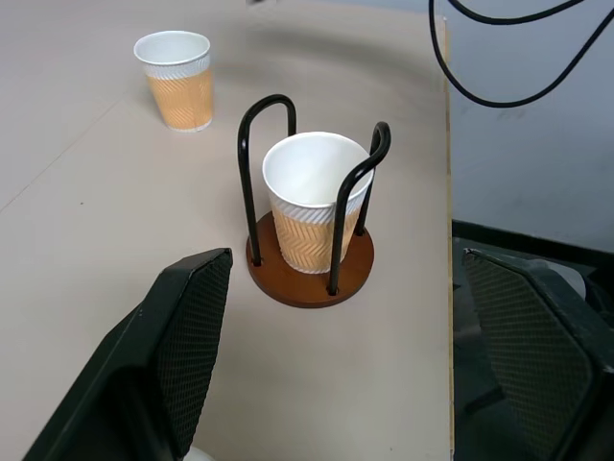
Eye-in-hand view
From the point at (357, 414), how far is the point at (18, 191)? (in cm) approximately 36.8 centimetres
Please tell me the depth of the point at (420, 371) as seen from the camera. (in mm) approximately 259 millimetres
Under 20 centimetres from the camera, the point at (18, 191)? no
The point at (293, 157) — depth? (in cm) approximately 26.6 centimetres
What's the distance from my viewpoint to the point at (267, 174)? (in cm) approximately 24.6 centimetres
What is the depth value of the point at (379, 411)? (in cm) approximately 24.3 centimetres
